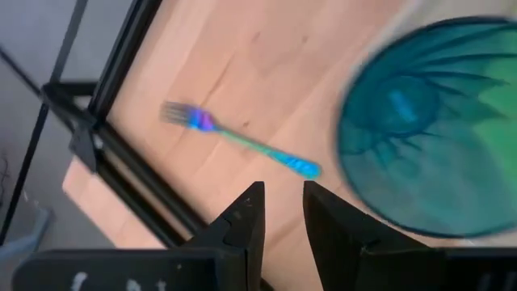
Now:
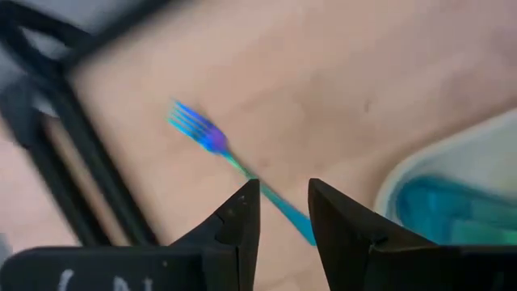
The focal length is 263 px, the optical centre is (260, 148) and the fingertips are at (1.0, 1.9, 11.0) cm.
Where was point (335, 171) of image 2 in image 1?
[302, 109]
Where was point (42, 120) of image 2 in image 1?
[101, 152]
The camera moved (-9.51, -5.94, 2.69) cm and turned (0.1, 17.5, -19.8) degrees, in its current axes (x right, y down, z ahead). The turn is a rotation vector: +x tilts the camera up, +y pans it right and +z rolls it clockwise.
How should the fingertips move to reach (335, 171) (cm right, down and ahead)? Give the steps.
In image 1: (302, 109)
Lens distortion: small
With the camera's turn undone = (302, 109) rotated by (-0.1, -17.5, 19.8) degrees = (233, 112)
Disparity in x = 233 - 335 = -102 px
Pixels from centre = 233 - 260 = -27 px
Depth = (focal length * move right - pixels from centre * move ahead) / disparity = (263 * (-9.51) - (-27) * 2.69) / (-102) = (-2501.13 - (-72.63)) / (-102) = -2428.5 / (-102) = 23.8 cm
Right of the camera = (x - centre x) * depth / focal length = (335 - 260) * 23.8 / 263 = 6.8 cm
Down from the camera = (y - centre y) * depth / focal length = (171 - 148) * 23.8 / 263 = 2.1 cm
Offset = (right, down, depth) - fingertips = (6.8, 2.1, 23.8) - (1.0, 1.9, 11.0) = (5.8, 0.2, 12.8) cm
If I closed now, would that point be between the fingertips? no
